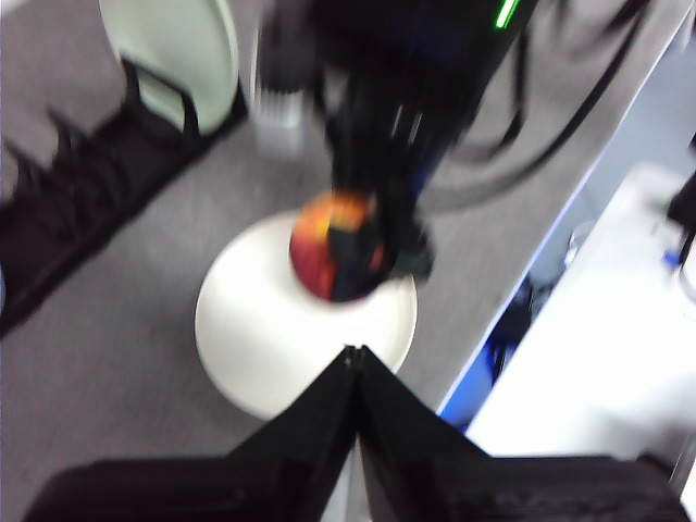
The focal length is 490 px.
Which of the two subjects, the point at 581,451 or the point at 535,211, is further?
the point at 535,211

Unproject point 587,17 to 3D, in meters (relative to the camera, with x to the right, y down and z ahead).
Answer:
(0.317, -0.335, 0.680)

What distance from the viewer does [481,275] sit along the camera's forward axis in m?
0.49

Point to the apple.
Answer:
(311, 252)

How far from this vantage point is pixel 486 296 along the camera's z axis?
1.577 ft

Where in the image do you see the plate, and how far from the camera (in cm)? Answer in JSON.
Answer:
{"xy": [272, 338], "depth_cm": 45.4}

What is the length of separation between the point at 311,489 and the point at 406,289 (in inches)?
15.62

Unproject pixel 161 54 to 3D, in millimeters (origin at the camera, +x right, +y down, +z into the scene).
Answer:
(-219, -233, 558)

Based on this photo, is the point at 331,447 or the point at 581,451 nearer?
the point at 331,447

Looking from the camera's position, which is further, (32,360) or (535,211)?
(535,211)

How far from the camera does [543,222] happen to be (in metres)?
0.52

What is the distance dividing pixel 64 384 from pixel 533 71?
628 mm

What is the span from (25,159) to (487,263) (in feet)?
1.58

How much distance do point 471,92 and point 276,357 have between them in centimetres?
29.4

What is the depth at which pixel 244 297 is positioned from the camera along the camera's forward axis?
0.47 meters

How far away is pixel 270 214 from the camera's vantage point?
52.8cm

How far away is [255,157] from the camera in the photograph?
0.56 m

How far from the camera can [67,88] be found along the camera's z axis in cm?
62.4

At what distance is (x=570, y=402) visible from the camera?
43.1 cm
